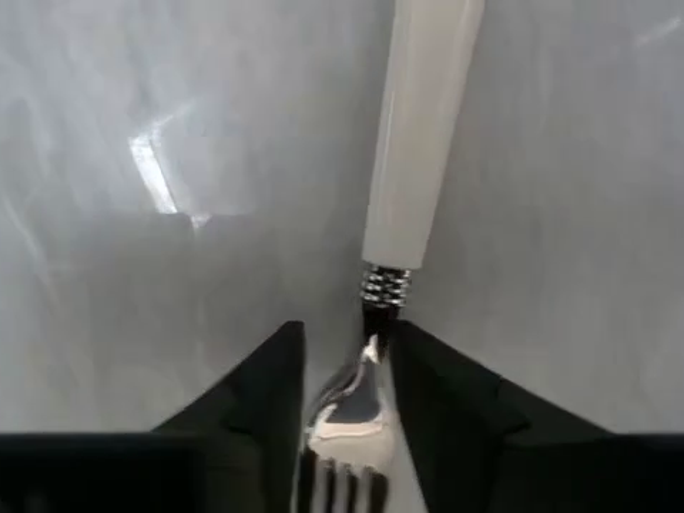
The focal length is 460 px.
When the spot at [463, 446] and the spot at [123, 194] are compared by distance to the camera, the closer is the spot at [463, 446].
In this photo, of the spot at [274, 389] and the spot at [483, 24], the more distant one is the spot at [483, 24].
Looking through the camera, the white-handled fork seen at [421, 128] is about 4.2 inches away.
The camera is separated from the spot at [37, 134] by 4.5 inches.
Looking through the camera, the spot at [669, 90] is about 5.3 inches away.
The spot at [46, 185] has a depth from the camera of 4.6 inches.
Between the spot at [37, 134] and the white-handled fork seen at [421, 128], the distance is 3.8 inches.
